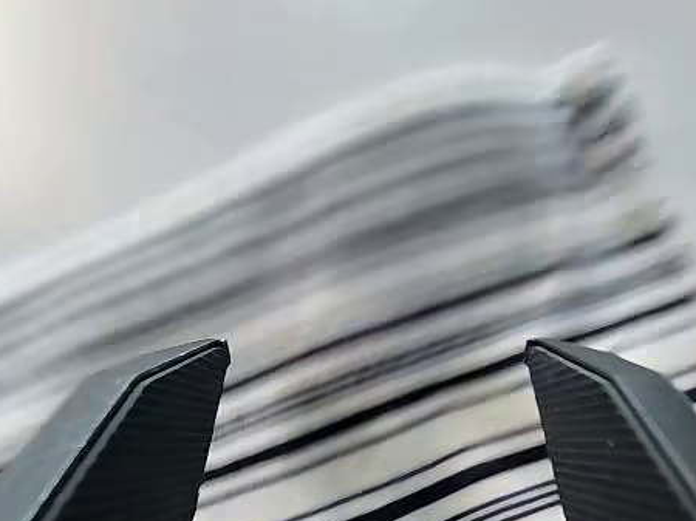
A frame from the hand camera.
Prompt: How far from the camera would you say the striped cloth @ column 358, row 435 is in cm? Use a full sentence.
Response: The distance between the camera and the striped cloth @ column 358, row 435 comes out to 11.1 centimeters.

Prompt: depth of the surface at column 53, row 274
(in cm) Use a full sentence.
Response: The distance from the camera to the surface at column 53, row 274 is 13.4 centimeters.

Prompt: Work out how far the surface at column 489, row 294 is from the camera's viewpoint. (in cm) Use a full sentence.
Response: The surface at column 489, row 294 sits 11.6 centimeters from the camera.

Prompt: Which is at less depth: the surface at column 93, row 402 or the surface at column 113, row 248? Use a full sentence.
Response: Of the surface at column 93, row 402 and the surface at column 113, row 248, the shallower in depth is the surface at column 93, row 402.

Prompt: What's the camera depth reading for the surface at column 215, row 246 in cm? Use a full sentence.
Response: The surface at column 215, row 246 has a depth from the camera of 13.0 centimeters.

Prompt: Which is closest to the camera between the surface at column 515, row 297 and the surface at column 206, row 189? Use a full sentence.
Response: Between the surface at column 515, row 297 and the surface at column 206, row 189, the one that comes first in depth is the surface at column 515, row 297.

